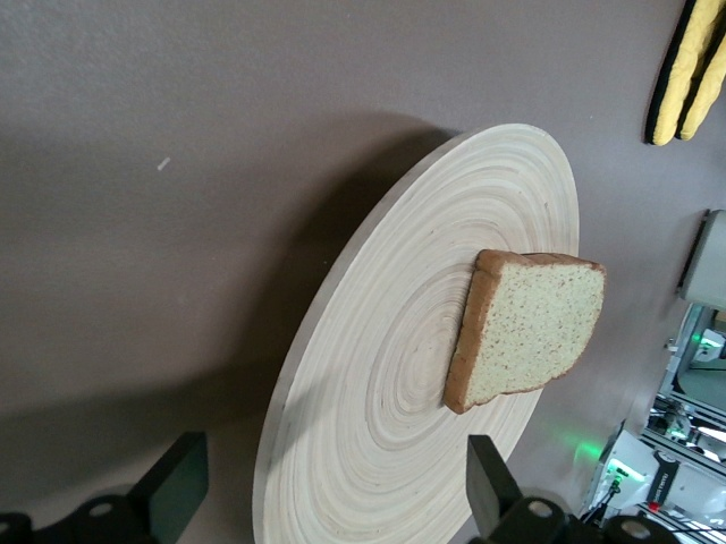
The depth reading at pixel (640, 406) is one hundred forty-one centimetres.
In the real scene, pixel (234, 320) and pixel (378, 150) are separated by ten centimetres, point to point.
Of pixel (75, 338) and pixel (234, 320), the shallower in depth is pixel (75, 338).
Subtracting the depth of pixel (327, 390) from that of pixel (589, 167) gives twenty-two centimetres.
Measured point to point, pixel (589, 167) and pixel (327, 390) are thirty-six centimetres apart.
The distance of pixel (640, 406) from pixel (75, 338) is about one hundred sixty-six centimetres.
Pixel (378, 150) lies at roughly twenty-one centimetres from the camera.
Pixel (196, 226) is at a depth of sixteen centimetres.
